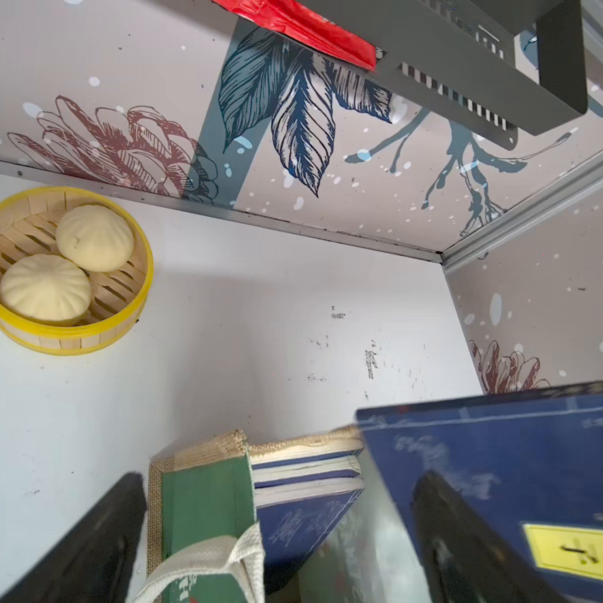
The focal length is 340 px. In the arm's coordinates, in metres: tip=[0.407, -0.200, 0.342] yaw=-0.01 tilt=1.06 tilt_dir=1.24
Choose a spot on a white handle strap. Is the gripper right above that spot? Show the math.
White handle strap: at (216, 556)
Where the gripper would land: (122, 495)
Error right in the image ≈ 0.025 m
Error up in the image ≈ -0.027 m
Image right, in the arm's axes = (cos(yaw), sin(yaw)) = (cos(-0.01), sin(-0.01)) = (1.000, -0.010)
Image up, in the arm's axes = (-sin(yaw), cos(yaw)) = (0.010, 1.000)
Move = error right × image right + error up × image up = 0.025 × (1.000, -0.010) + (-0.027) × (0.010, 1.000) = (0.025, -0.027) m
Goal = tip + move = (0.407, -0.200) + (0.025, -0.027) = (0.432, -0.227) m
Length of the move = √(0.025² + (-0.027)²) = 0.037 m
Lined up (within 0.02 m)? 0.037 ≥ 0.02, so no
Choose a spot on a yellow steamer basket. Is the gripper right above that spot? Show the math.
Yellow steamer basket: at (15, 229)
Where the gripper would land: (122, 495)
Error right in the image ≈ -0.161 m
Error up in the image ≈ 0.238 m
Image right, in the arm's axes = (cos(yaw), sin(yaw)) = (cos(-0.01), sin(-0.01)) = (1.000, -0.010)
Image up, in the arm's axes = (-sin(yaw), cos(yaw)) = (0.010, 1.000)
Move = error right × image right + error up × image up = -0.161 × (1.000, -0.010) + 0.238 × (0.010, 1.000) = (-0.159, 0.240) m
Goal = tip + move = (0.407, -0.200) + (-0.159, 0.240) = (0.248, 0.040) m
Length of the move = √((-0.159)² + 0.240²) = 0.288 m
Lined up (within 0.02 m)? 0.288 ≥ 0.02, so no
